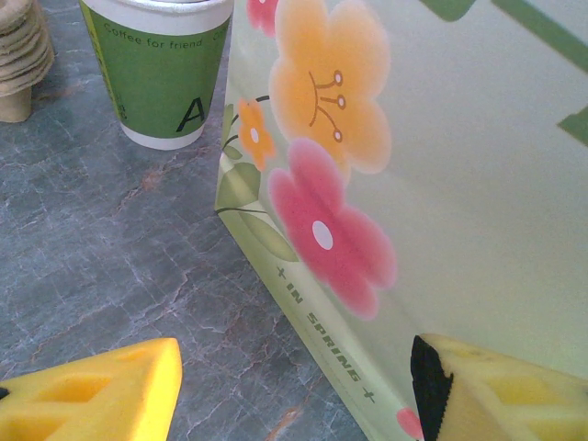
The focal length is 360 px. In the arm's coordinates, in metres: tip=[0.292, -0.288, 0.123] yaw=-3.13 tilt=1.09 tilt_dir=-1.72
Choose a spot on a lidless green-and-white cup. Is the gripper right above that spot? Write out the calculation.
Lidless green-and-white cup: at (158, 50)
Spot straight below the gripper: (231, 411)
Offset right in the picture ~ -0.065 m
Offset up in the picture ~ 0.151 m
Picture right, in the arm's axes = (cos(yaw), sin(yaw)) = (cos(-3.13), sin(-3.13)) = (-1.000, -0.012)
Picture up, in the arm's axes = (-sin(yaw), cos(yaw)) = (0.012, -1.000)
Move = offset right * picture right + offset up * picture up = -0.065 * (-1.000, -0.012) + 0.151 * (0.012, -1.000) = (0.067, -0.150) m
New position = tip + move = (0.292, -0.288) + (0.067, -0.150) = (0.359, -0.438) m
Distance to move = sqrt(0.067**2 + (-0.150)**2) = 0.164 m
Lined up (within 0.02 m)? 0.164 >= 0.02, so no
